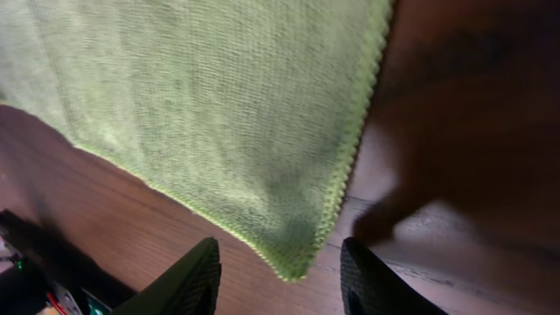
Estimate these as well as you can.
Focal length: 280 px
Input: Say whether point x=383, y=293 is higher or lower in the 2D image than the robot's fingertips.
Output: lower
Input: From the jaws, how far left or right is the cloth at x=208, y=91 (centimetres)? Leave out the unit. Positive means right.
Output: -2.5
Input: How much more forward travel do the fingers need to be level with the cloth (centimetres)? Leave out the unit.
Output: 3.1
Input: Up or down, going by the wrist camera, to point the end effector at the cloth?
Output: up
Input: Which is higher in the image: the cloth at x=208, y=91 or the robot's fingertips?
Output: the cloth at x=208, y=91
